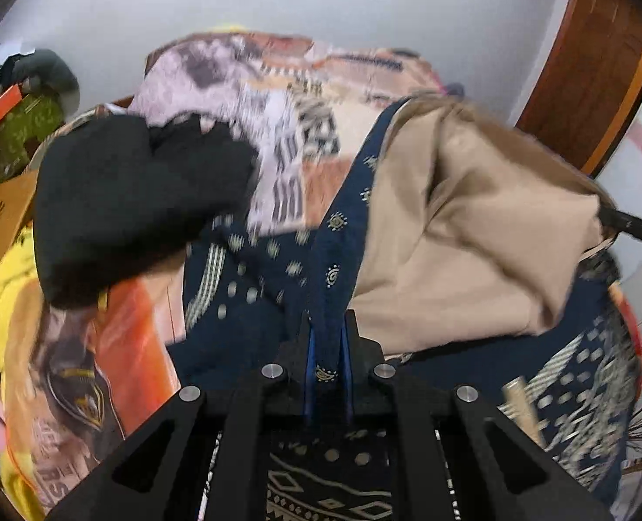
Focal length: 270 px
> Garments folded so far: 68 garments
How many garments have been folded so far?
So far, 68 garments have been folded.
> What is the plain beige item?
A piece of cloth or clothing
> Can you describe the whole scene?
A large pile of cloth and clothing fills most of the view, with black, beige, navy patterned and colourful printed fabrics. A black gripper reaches in from the bottom edge. Behind the pile are a pale wall and a brown wooden surface.
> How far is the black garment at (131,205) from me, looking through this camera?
7.3 inches or so.
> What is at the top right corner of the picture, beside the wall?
A brown wooden panel, possibly a door
